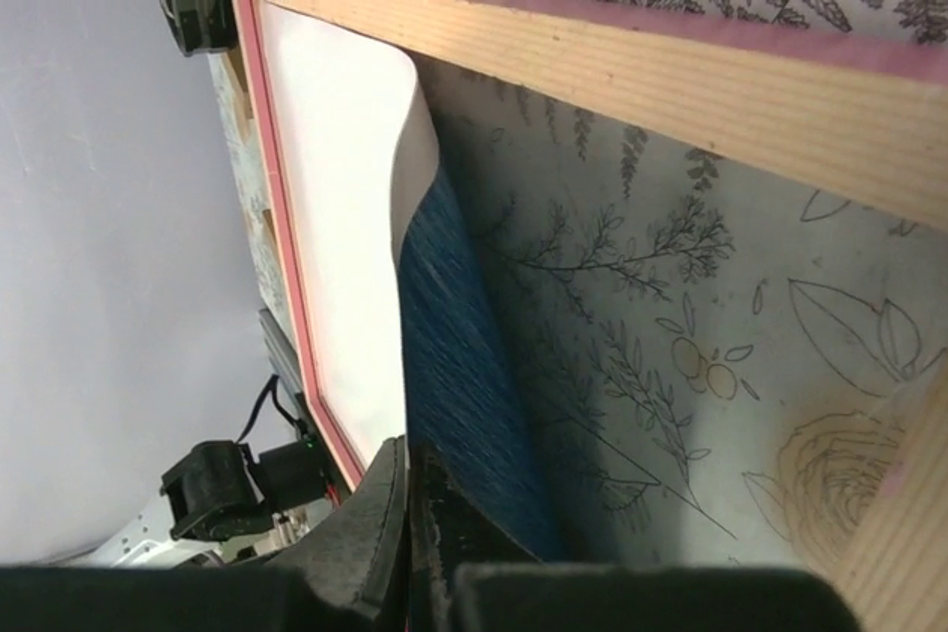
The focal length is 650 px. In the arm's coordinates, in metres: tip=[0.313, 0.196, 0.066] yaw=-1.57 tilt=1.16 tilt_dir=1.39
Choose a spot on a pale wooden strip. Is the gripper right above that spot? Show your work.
Pale wooden strip: at (924, 149)
Where the gripper would land: (634, 374)
Offset right in the picture ≈ 0.051 m
Offset up in the picture ≈ 0.082 m
Picture right, in the arm's axes = (cos(yaw), sin(yaw)) = (cos(-1.57), sin(-1.57)) = (0.001, -1.000)
Picture up, in the arm's axes = (-sin(yaw), cos(yaw)) = (1.000, 0.001)
Move = offset right × picture right + offset up × picture up = 0.051 × (0.001, -1.000) + 0.082 × (1.000, 0.001) = (0.082, -0.051) m
New position = tip + move = (0.313, 0.196) + (0.082, -0.051) = (0.395, 0.145) m
Length of the move = √(0.082² + (-0.051)²) = 0.097 m
Lined up (within 0.02 m)? 0.097 ≥ 0.02, so no
